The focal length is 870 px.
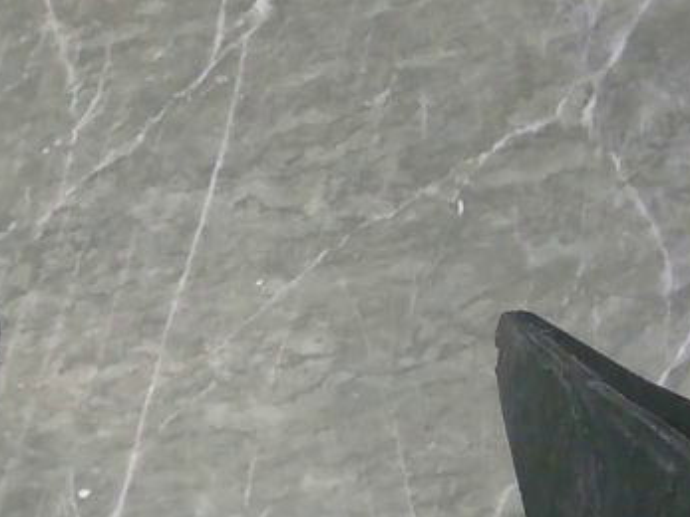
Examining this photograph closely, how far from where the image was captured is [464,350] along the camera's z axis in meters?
0.506

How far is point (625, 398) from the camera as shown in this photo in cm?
10.5

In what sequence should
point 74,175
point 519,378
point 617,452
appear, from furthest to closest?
point 74,175, point 519,378, point 617,452

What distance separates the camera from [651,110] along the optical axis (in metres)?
0.506

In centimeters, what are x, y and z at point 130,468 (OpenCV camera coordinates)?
(-13.4, 13.0, 53.2)

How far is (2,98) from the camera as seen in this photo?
586mm

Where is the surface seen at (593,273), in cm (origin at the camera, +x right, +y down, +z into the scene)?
(13.8, 0.8, 49.9)

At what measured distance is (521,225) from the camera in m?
0.510

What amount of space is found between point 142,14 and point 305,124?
14.3 cm

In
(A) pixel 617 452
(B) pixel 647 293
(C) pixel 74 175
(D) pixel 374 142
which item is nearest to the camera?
(A) pixel 617 452

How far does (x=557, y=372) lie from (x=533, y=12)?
0.447 m

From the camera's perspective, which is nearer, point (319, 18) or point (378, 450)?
point (378, 450)

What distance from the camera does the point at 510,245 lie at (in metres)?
0.510

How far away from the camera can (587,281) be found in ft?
1.638

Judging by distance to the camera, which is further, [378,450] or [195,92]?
[195,92]

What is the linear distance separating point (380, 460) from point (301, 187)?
0.556 feet

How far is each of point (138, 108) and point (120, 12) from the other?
72mm

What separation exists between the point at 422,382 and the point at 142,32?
0.973 ft

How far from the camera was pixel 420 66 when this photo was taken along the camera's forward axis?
53.4 cm

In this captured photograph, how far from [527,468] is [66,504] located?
46.7cm

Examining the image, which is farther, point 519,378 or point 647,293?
point 647,293

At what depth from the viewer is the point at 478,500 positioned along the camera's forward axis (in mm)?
494

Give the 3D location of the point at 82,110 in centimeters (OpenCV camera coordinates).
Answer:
(-18.0, -10.1, 57.3)
